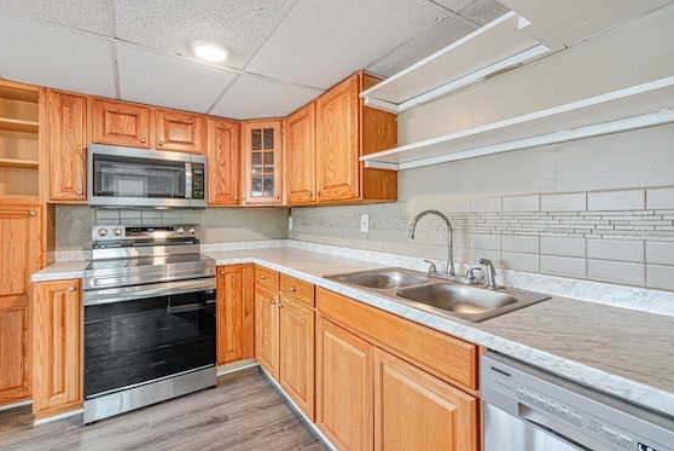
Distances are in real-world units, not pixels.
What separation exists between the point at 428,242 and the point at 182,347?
5.85ft

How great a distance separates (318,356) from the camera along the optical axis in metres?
1.72

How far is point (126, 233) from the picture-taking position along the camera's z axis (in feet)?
7.96

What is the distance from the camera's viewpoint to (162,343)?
2.05 meters

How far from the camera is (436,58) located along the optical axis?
1.43 meters

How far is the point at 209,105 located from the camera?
2370 millimetres

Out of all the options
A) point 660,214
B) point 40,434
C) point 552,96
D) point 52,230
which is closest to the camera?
point 660,214

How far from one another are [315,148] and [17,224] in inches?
80.9

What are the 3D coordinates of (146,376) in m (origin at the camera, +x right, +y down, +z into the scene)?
(-1.25, 0.98, 2.00)

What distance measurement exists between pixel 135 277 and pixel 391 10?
207 cm

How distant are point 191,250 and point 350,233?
1.43 m

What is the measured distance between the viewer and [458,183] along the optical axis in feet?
5.62

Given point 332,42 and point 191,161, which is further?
point 191,161

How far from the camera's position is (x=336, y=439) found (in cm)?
158

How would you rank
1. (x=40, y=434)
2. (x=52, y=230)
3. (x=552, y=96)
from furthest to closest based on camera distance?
(x=52, y=230) → (x=40, y=434) → (x=552, y=96)

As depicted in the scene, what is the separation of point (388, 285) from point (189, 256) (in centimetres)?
171

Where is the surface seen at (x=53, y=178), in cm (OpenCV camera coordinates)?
(-195, -32, 203)

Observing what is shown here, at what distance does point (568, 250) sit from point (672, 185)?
366mm

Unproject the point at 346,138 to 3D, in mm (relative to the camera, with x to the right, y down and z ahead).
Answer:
(50, -551, 1968)

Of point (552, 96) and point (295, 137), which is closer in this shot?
point (552, 96)

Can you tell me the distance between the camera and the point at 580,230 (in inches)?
50.2

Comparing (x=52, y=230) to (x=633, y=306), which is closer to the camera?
(x=633, y=306)

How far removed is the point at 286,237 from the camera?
3332mm
